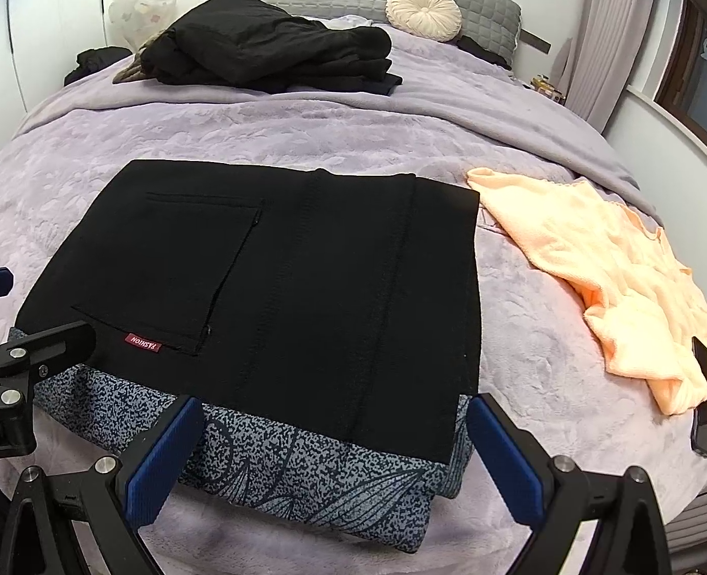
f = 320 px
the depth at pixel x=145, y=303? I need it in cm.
13.3 cm
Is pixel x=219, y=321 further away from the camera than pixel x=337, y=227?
No
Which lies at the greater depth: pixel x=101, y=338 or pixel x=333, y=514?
Pixel x=101, y=338
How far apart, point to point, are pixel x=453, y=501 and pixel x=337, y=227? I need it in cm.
16.4 cm
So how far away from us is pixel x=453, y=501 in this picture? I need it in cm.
13.5 cm
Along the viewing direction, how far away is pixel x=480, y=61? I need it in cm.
111.9 cm
